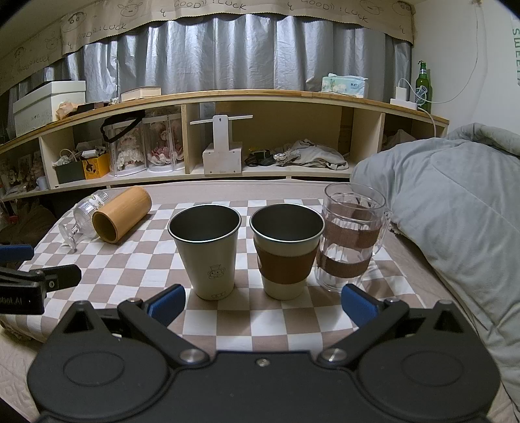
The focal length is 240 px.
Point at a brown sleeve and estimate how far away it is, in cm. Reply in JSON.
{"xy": [286, 255], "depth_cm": 24.9}
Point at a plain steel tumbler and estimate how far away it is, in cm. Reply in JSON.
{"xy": [205, 251], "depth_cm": 24.4}
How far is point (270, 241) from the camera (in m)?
0.24
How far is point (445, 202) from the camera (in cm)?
41.8
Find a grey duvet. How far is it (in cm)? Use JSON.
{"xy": [455, 208], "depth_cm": 39.2}
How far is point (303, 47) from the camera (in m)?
0.87
